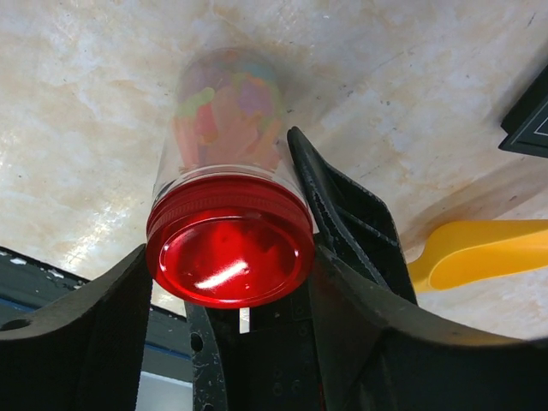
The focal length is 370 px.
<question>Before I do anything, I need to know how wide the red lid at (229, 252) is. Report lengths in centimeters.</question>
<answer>6</answer>
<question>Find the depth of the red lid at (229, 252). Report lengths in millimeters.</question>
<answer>131</answer>
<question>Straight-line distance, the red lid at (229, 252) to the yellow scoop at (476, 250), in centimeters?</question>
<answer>26</answer>
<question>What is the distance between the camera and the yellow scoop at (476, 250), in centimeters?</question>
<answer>30</answer>
